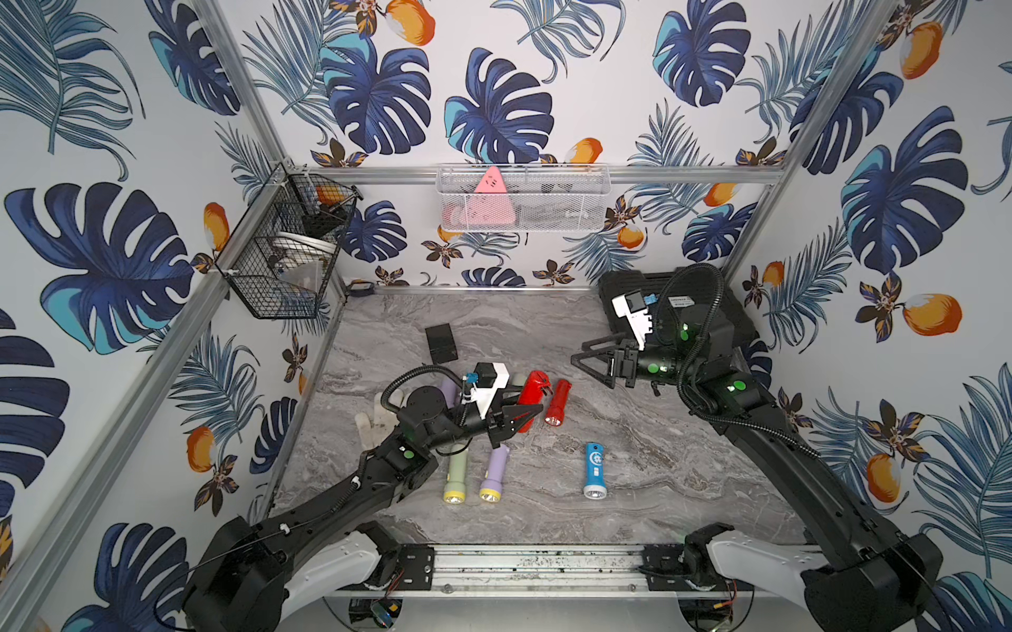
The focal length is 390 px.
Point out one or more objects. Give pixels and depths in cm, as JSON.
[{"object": "blue flashlight", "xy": [595, 488], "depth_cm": 82.0}, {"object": "black tape roll", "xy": [359, 287], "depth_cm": 124.0}, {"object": "small black box", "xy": [440, 338], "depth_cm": 107.4}, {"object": "aluminium base rail", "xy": [458, 570], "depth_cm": 76.9}]
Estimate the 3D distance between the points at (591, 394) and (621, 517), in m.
0.296
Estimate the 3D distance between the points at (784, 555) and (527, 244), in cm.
89.7
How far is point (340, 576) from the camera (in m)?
0.575
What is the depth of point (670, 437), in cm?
93.7
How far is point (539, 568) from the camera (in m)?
0.771
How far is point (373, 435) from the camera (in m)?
0.929
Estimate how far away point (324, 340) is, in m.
1.175
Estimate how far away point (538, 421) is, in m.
0.963
